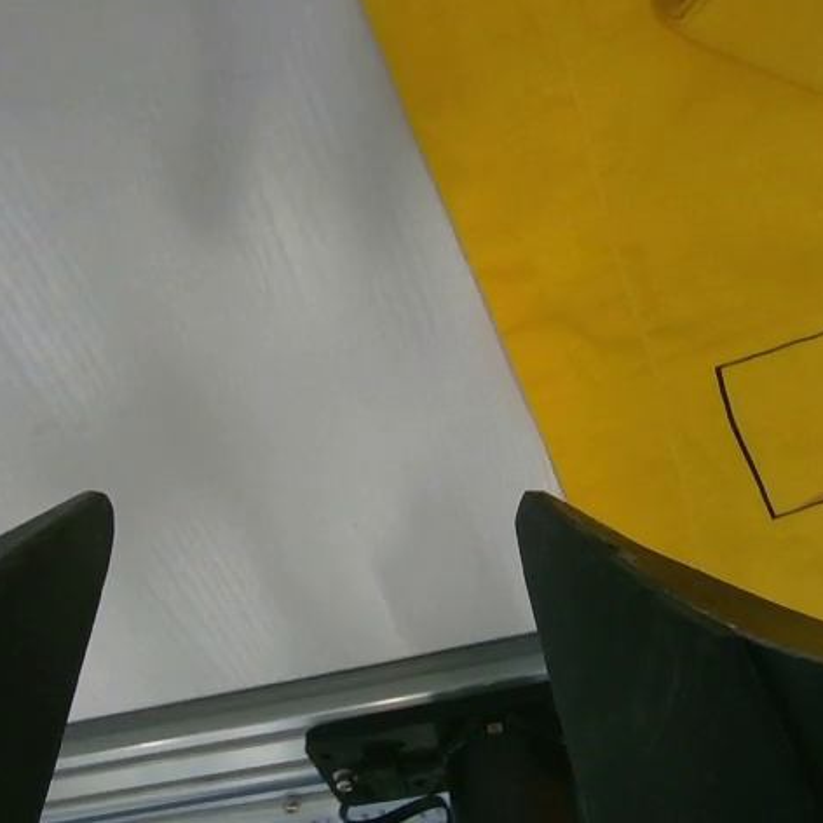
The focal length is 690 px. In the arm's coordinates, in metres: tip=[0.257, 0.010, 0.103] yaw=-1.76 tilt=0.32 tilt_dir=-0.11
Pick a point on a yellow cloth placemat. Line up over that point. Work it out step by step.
Yellow cloth placemat: pixel (668, 211)
Spot straight below the gripper: (323, 328)
Offset right in the picture ≈ 0.102 m
Offset up in the picture ≈ 0.042 m
Picture right, in the arm's axes = (cos(yaw), sin(yaw)) = (cos(-1.76), sin(-1.76)) = (-0.188, -0.982)
Picture up, in the arm's axes = (-sin(yaw), cos(yaw)) = (0.982, -0.188)
Move = offset right × picture right + offset up × picture up = 0.102 × (-0.188, -0.982) + 0.042 × (0.982, -0.188) = (0.022, -0.108) m
Goal = tip + move = (0.257, 0.010) + (0.022, -0.108) = (0.279, -0.098) m
Length of the move = √(0.022² + (-0.108)²) = 0.110 m
Already lined up (within 0.02 m)? 0.110 ≥ 0.02, so no
